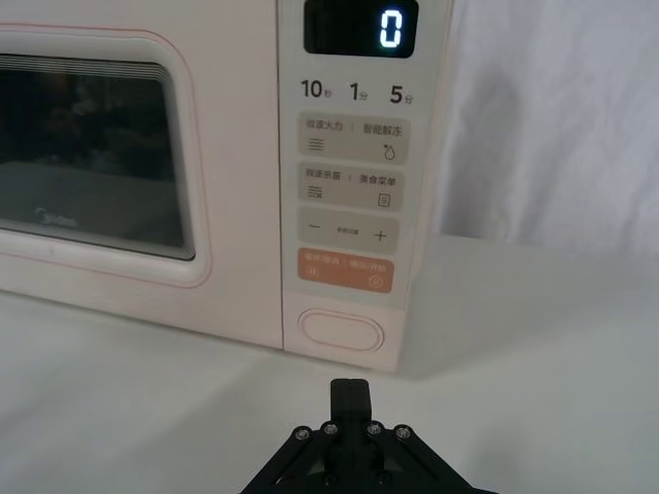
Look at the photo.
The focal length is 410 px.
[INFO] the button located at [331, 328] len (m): 0.057
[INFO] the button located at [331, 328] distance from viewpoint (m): 0.270
